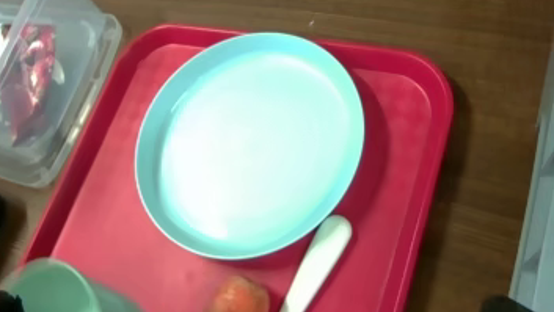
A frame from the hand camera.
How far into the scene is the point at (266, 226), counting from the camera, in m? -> Close to 0.369 meters.
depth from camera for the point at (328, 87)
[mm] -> About 391 millimeters.
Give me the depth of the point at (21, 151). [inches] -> Close to 17.7 inches.
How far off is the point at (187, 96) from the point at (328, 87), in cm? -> Best guess: 12.3 centimeters.
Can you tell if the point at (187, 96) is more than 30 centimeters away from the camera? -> Yes.
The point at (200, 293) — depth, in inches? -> About 14.6 inches.
